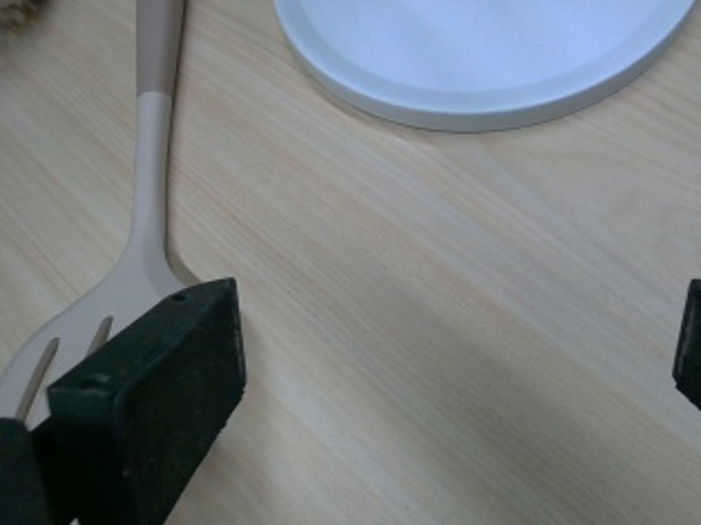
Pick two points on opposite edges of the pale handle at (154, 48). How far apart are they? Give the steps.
Physical size: about 1.9 cm
Edge pixels: (137, 48), (177, 48)
Size in the image = 177 - 137 = 40 px
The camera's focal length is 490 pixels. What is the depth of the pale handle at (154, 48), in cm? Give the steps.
Distance from the camera = focal length * physical size / size in the image = 490 * 1.9 / 40 = 23.3 cm
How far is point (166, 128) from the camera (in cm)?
23.0
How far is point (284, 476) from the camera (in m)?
0.17
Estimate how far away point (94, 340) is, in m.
0.18
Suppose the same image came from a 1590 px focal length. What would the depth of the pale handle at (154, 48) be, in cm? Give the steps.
Distance from the camera = focal length * physical size / size in the image = 1590 * 1.9 / 40 = 75.5 cm
